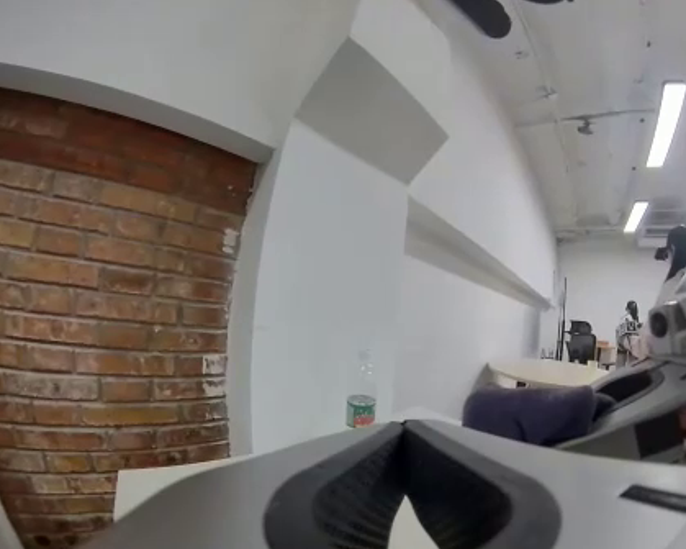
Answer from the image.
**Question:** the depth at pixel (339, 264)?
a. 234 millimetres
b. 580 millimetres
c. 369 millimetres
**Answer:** b.

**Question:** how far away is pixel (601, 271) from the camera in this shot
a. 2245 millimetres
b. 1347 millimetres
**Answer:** a.

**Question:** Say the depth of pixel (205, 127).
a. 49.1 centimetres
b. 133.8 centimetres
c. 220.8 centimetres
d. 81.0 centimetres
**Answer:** a.

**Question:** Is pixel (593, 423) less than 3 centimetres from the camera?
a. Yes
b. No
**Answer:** b.

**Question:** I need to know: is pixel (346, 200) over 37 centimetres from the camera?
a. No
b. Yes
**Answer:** b.

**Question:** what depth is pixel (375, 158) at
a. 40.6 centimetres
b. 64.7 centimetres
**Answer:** b.

